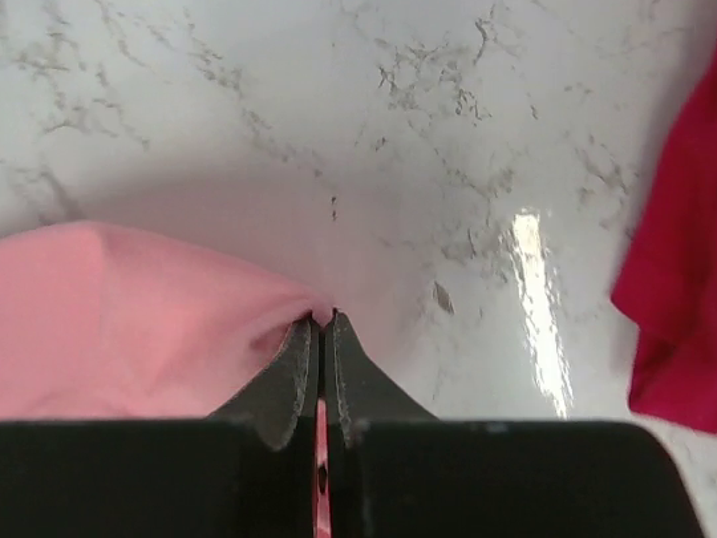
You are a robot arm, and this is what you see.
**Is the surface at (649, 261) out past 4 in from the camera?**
Yes.

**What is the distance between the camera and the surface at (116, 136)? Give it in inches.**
Depth: 8 in.

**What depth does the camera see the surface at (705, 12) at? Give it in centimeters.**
Close to 16 cm.

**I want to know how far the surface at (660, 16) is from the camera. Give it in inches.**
Depth: 7 in.

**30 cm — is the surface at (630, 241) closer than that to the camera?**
Yes.

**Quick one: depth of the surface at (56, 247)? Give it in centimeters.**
That's 21 cm.

